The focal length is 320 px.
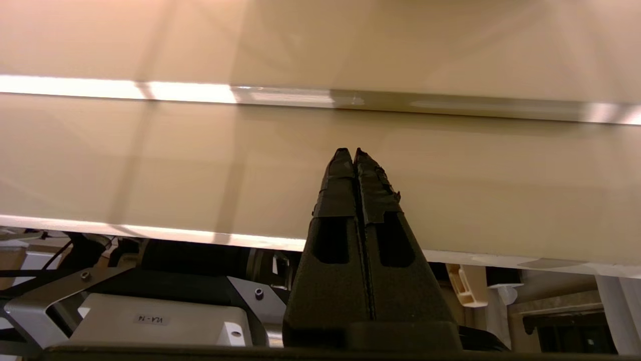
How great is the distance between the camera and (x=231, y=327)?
0.463 metres

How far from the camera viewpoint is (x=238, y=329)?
46.4cm

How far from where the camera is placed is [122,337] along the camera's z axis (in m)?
0.433

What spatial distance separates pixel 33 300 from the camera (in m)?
0.448

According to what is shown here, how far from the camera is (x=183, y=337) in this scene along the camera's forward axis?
0.440m
